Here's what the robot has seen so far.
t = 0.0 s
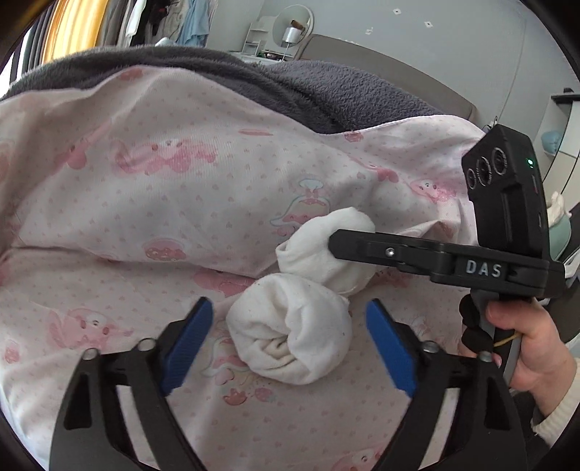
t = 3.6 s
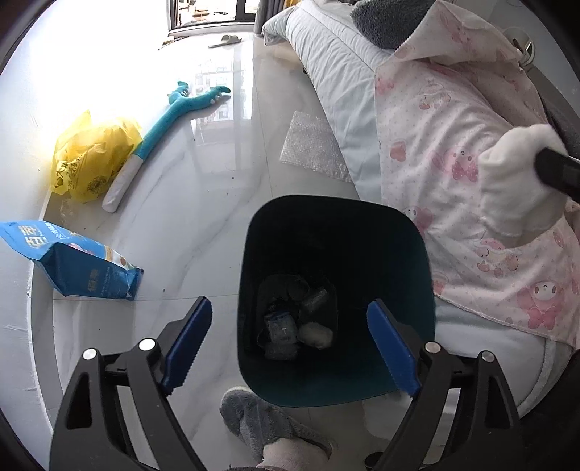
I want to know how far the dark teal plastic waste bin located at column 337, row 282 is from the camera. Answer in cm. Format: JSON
{"answer_cm": 46.8}
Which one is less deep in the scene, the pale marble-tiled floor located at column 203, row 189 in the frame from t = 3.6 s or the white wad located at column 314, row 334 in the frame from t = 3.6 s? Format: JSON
{"answer": "white wad"}
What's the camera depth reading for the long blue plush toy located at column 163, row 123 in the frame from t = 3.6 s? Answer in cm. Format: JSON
{"answer_cm": 59.1}
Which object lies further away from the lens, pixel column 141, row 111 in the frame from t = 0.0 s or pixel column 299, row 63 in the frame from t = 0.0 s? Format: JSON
{"answer": "pixel column 299, row 63 in the frame from t = 0.0 s"}
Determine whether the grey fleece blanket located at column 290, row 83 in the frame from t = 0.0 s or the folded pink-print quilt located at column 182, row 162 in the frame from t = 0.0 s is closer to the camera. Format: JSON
{"answer": "folded pink-print quilt"}
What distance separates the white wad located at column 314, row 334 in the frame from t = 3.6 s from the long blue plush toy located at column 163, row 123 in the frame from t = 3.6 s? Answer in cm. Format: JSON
{"answer_cm": 77.0}
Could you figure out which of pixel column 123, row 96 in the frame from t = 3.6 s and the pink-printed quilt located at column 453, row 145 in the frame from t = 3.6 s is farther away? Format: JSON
{"answer": "pixel column 123, row 96 in the frame from t = 3.6 s"}
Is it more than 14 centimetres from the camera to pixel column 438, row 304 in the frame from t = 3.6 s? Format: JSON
{"answer": true}
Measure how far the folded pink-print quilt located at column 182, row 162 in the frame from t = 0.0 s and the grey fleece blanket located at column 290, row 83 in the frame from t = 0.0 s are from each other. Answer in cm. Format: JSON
{"answer_cm": 20.5}
